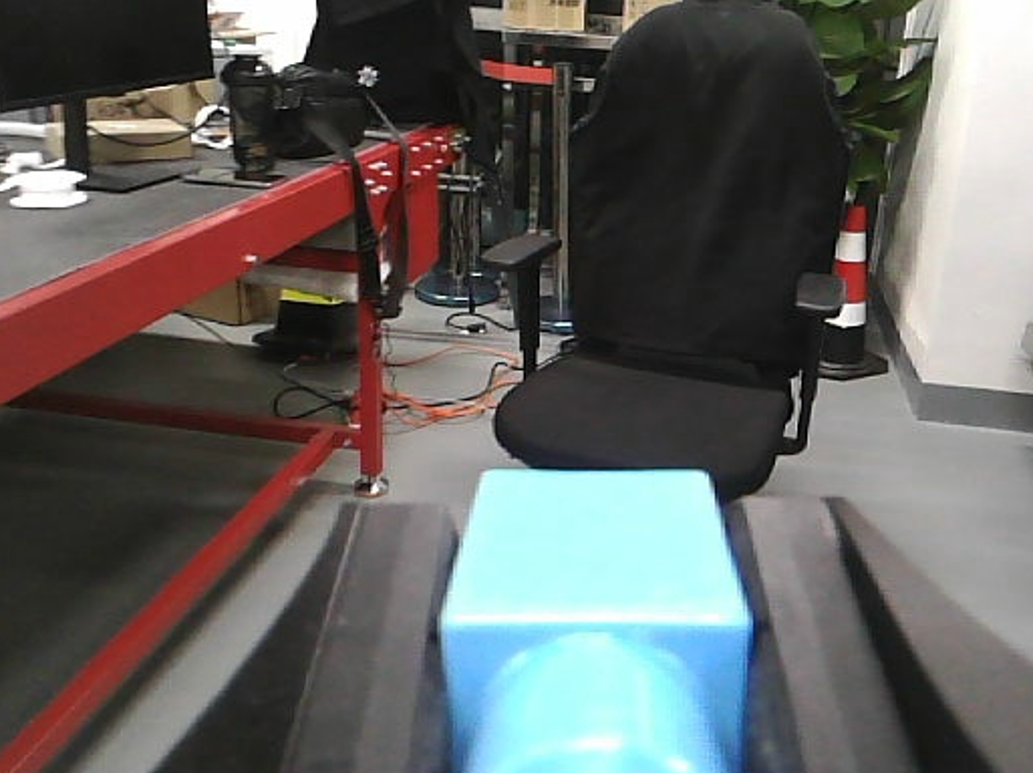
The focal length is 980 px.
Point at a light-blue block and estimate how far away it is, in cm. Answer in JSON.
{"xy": [597, 619], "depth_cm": 8.3}
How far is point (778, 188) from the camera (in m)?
1.774
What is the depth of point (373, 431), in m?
2.016
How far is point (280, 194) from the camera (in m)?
1.799
